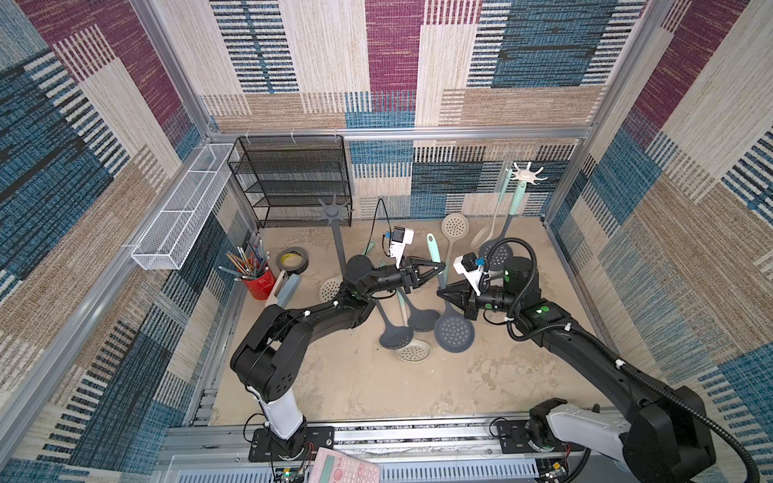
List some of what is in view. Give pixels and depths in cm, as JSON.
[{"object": "black wire mesh shelf", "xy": [287, 180], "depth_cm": 110.2}, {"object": "red pencil cup", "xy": [259, 281], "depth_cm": 93.2}, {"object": "black tape roll", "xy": [305, 258], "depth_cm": 108.8}, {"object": "white skimmer", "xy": [455, 226], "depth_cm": 117.5}, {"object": "white wire mesh basket", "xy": [167, 241], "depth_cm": 72.0}]
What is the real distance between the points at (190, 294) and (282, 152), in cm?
52.3
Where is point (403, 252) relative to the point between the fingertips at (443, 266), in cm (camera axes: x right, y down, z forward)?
-9.5, -3.2, -1.5
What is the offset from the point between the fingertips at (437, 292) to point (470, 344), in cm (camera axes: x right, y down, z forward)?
8.4, 13.3, 1.3
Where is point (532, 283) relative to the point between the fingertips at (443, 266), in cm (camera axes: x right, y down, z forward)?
15.8, 3.0, -11.3
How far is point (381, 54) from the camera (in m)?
0.791
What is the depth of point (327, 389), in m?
0.838
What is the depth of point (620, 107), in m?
0.865
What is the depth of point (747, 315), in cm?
56.8
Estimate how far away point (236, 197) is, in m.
1.099
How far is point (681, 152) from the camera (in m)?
0.683
